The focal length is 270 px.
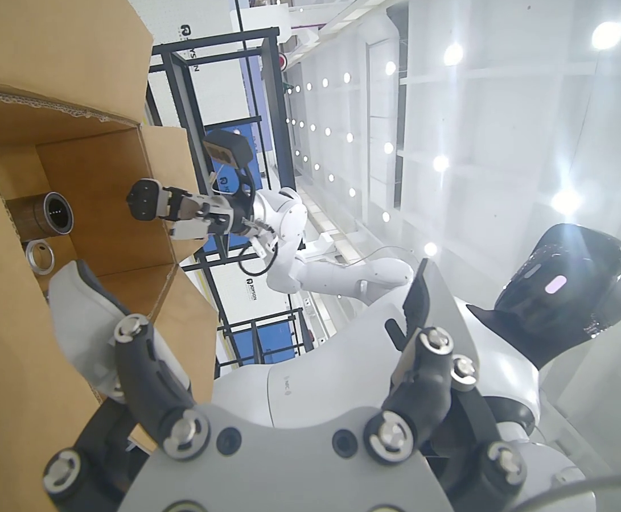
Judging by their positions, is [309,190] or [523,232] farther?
[309,190]

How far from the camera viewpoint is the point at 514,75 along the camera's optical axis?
3960 mm

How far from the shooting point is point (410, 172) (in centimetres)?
612.9

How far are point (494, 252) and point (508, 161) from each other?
1.500 m

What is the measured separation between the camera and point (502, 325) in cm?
51.7

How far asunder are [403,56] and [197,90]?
16.404 ft

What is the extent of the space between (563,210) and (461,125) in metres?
2.084

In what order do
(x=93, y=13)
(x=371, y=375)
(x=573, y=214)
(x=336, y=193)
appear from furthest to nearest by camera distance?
(x=336, y=193) → (x=573, y=214) → (x=371, y=375) → (x=93, y=13)

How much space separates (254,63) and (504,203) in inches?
168.98

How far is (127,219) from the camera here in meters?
0.411

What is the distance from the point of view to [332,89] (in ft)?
24.196

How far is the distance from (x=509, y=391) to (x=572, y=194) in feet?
16.663

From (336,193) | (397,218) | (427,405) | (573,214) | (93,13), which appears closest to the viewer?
(427,405)

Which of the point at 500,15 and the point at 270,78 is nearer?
the point at 270,78

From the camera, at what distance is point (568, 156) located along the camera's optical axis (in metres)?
3.869

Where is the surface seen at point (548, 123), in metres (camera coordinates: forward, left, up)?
(3.827, -3.366, 1.867)

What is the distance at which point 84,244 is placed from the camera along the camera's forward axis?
404mm

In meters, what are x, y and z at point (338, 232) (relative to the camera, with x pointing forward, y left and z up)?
(8.008, -0.817, 0.686)

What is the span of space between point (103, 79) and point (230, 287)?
3.487m

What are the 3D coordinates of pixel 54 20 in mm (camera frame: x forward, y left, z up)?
(147, 169, 158)

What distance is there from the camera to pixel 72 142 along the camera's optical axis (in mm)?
352

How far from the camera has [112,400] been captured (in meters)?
0.076

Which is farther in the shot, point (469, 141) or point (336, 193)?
point (336, 193)
